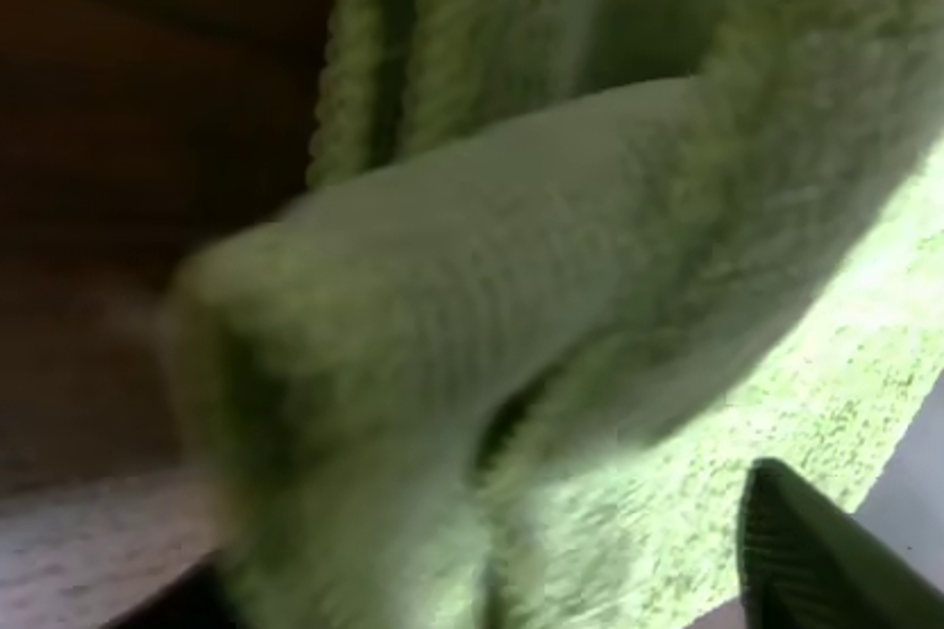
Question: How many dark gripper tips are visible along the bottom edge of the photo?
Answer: Two.

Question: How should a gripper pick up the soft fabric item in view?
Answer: Pinch a raised fold gently.

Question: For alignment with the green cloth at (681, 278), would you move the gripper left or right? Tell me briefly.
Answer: With the gripper as reference, the green cloth at (681, 278) sits to the right.

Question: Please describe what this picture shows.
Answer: The picture shows a blurry close-up of a folded, light green textured cloth, with a dark brown surface on the left, a pale surface at the lower right, and dark gripper tips at the bottom edge.

